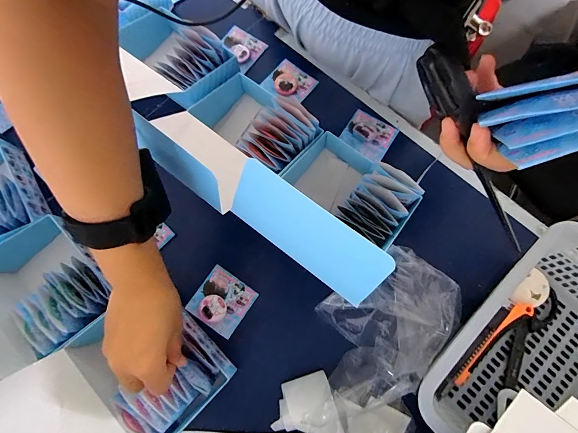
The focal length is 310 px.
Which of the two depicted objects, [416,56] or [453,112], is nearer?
[453,112]

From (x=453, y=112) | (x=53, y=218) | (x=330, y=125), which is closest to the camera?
(x=453, y=112)

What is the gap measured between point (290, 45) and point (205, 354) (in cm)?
47.7

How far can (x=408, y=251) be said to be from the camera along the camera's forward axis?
373mm

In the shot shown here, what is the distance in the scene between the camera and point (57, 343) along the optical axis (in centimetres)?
33.6

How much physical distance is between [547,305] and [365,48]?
385 millimetres

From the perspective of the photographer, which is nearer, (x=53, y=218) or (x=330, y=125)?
(x=53, y=218)

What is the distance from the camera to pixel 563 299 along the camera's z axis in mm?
384

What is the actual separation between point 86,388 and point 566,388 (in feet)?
1.747

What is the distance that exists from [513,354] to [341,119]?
0.375 m

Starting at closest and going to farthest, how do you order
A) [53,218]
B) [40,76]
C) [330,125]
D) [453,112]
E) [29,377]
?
[40,76] → [453,112] → [29,377] → [53,218] → [330,125]

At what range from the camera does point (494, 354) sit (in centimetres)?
37.4

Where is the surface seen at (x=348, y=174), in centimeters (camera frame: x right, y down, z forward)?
(8.4, -5.9, 43.3)

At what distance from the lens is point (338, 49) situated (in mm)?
382

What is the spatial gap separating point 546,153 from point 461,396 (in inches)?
12.55

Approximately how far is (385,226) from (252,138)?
0.198m

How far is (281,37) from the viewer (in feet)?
1.664

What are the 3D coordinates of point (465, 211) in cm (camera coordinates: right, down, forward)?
(24.0, -0.7, 42.0)

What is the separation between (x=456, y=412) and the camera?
35.4cm

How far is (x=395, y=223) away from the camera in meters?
0.359

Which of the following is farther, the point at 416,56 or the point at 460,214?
the point at 460,214

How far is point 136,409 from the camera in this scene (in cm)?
32.4

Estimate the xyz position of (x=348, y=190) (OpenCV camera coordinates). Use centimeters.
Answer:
(8.2, -3.6, 42.7)
